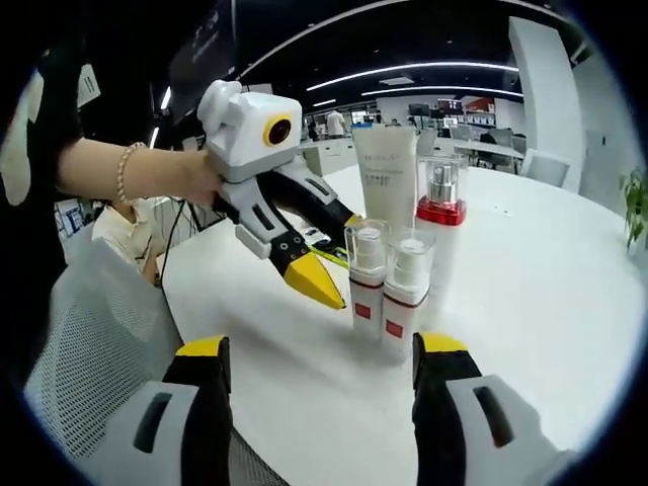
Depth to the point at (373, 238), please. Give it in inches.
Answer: approx. 5.4 inches
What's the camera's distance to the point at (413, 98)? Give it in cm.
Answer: approx. 453.9 centimeters
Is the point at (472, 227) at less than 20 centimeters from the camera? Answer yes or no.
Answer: no
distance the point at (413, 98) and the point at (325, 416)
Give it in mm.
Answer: approx. 6590 millimeters
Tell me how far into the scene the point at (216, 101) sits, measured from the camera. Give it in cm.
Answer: approx. 11.6 centimeters
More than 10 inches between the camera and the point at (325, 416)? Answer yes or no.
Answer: no
